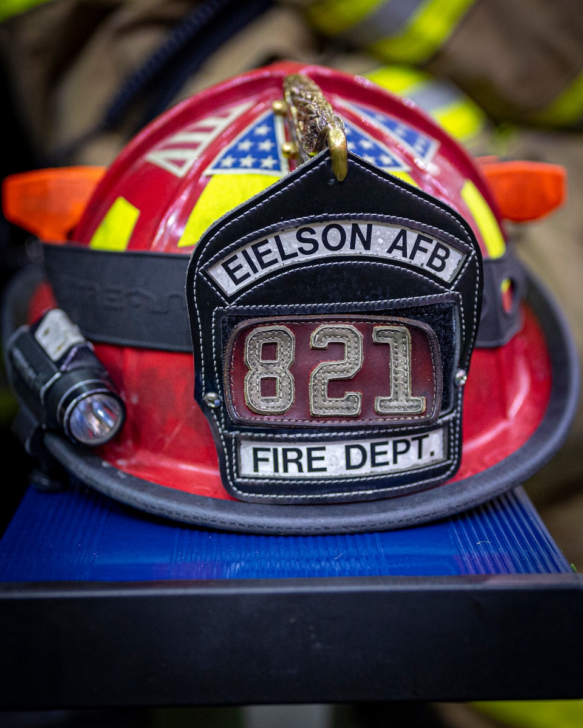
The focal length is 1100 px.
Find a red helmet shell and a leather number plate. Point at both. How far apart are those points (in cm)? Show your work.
Red helmet shell: at (211, 187), depth ≈ 52.6 cm
Leather number plate: at (332, 372), depth ≈ 49.2 cm
Offset in the image plane ≈ 10.5 cm
Depth offset = 52.6 - 49.2 = 3.4 cm
Total distance = √(offset in the image plane² + depth offset²) = √(10.5² + 3.4²) = 11.0 cm
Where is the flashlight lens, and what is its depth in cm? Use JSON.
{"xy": [95, 418], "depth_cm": 51.8}
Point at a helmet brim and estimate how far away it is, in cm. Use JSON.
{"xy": [365, 509], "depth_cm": 51.5}
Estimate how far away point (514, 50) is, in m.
0.758
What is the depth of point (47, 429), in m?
0.544
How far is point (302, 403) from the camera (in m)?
0.497
